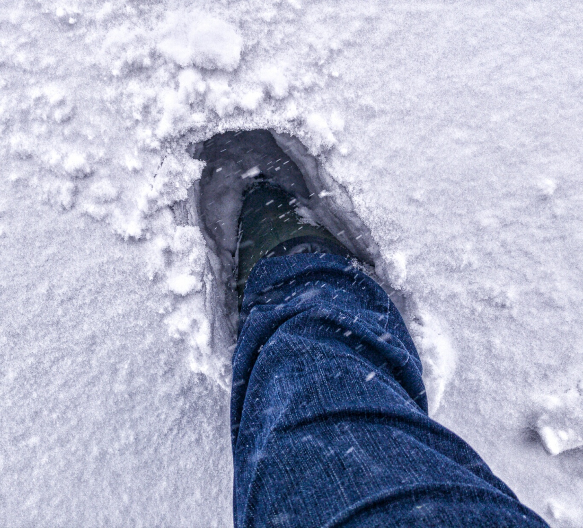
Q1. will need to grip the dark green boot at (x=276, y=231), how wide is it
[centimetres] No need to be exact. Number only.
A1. 10

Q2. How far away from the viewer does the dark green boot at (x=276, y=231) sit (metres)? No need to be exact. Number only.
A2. 0.50

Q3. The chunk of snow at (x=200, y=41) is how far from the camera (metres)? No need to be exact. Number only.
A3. 0.46

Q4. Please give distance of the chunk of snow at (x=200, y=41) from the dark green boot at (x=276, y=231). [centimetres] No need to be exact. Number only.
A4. 18

